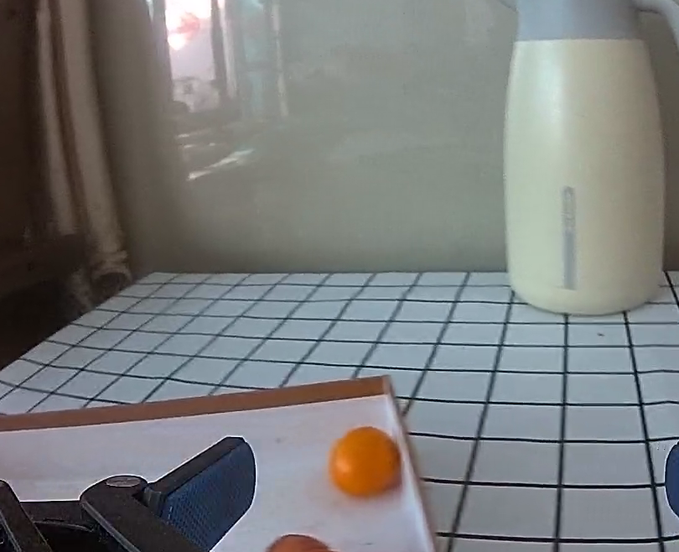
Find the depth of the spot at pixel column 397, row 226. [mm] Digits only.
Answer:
643
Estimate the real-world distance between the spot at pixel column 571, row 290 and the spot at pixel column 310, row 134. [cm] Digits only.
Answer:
32.4
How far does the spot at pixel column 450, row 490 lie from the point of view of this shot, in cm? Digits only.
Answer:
29.7
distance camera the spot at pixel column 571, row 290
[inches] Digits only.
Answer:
18.0
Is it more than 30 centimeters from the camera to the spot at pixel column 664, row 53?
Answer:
Yes.
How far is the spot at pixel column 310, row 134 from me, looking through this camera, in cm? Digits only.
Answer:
64.7
